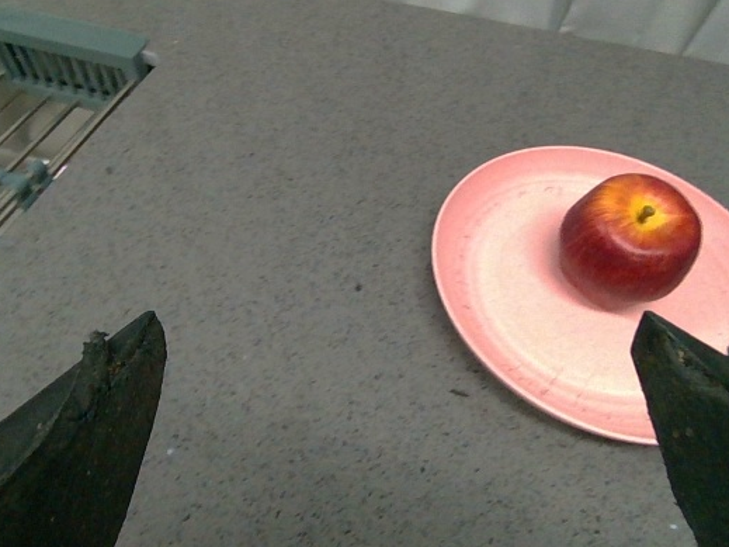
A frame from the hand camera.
the apple @ (629, 238) lateral offset from jaws: right by 15.8 cm
jaw tips to the plate @ (552, 346) forward along the gripper's pointing direction: 18.8 cm
fingers to the apple @ (629, 238) forward along the gripper's pointing direction: 19.8 cm
lateral correction for the plate @ (552, 346): right
Image up/down needed from the gripper's centerline for the plate @ (552, 346): down
